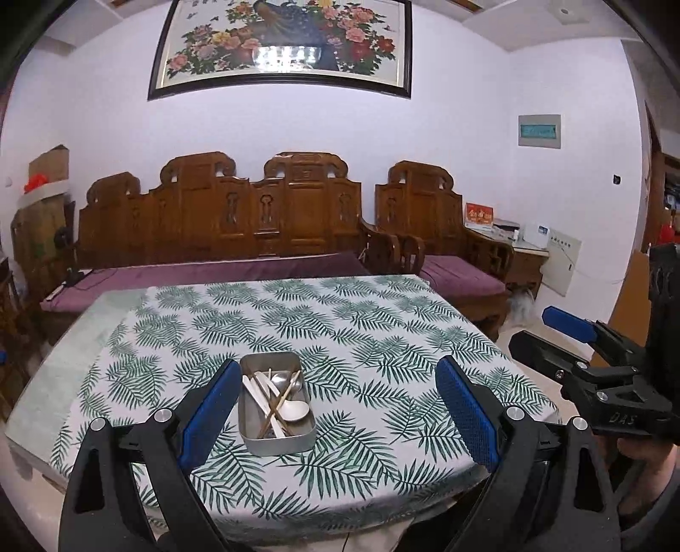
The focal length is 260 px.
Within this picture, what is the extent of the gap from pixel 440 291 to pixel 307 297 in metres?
0.70

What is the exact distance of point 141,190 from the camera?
4.266ft

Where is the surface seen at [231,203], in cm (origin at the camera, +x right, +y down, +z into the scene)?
(-66.1, -52.6, 144.9)

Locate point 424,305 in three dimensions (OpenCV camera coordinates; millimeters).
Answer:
(290, 55, 858)

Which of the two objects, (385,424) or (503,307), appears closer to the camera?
(385,424)

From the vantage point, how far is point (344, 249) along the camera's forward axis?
5.425ft

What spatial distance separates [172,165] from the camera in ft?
4.22

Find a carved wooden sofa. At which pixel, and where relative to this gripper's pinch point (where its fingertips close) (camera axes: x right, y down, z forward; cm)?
[263, 221], offset (-46.4, -45.0, 138.5)

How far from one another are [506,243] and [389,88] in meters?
1.29

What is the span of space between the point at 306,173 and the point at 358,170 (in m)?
0.35

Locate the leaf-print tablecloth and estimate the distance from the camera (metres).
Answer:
(382, 339), 0.672 metres

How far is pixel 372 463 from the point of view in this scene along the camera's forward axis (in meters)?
0.35

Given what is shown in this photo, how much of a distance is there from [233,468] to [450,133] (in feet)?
7.17

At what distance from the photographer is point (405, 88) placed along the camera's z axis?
1.39 m

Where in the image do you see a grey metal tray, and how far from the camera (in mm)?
(276, 441), 335 mm

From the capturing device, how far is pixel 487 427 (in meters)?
0.07

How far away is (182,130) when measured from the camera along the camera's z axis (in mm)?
1229

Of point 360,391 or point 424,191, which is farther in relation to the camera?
point 424,191

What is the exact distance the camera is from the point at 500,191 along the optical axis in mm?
1855

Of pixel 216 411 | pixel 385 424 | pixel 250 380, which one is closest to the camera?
pixel 216 411
